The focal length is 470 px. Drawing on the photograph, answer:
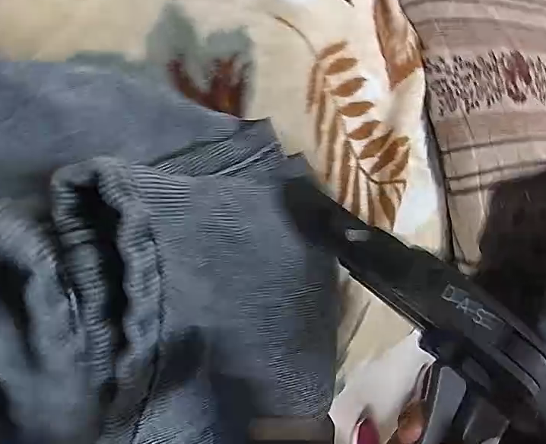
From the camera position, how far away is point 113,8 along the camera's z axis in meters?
0.185

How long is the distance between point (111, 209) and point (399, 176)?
287 millimetres

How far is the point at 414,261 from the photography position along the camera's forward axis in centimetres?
17.9

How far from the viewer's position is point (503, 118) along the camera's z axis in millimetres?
443

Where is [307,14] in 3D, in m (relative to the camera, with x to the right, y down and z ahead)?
(0.034, -0.151, 0.326)

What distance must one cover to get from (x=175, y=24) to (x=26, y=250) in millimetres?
163

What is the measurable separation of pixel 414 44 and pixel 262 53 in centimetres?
24.2

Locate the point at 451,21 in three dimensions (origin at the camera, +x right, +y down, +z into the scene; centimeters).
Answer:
(20.3, -20.2, 44.1)

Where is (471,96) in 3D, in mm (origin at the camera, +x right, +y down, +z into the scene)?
(212, -122, 441)

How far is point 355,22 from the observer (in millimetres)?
386

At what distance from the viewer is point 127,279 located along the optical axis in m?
0.110

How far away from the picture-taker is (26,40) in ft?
0.487

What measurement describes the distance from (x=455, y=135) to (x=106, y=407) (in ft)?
1.387

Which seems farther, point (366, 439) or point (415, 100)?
point (366, 439)

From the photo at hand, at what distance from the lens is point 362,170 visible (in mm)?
343

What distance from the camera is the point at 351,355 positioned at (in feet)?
1.079

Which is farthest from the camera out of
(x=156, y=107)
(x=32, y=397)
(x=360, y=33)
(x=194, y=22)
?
(x=360, y=33)

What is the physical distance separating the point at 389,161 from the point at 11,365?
1.057ft

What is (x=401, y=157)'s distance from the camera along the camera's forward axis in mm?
369

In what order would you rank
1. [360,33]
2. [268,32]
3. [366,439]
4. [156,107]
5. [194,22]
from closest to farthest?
[156,107], [194,22], [268,32], [360,33], [366,439]

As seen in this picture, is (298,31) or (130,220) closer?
(130,220)

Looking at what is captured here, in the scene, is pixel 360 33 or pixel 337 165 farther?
pixel 360 33

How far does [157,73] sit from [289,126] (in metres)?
0.100
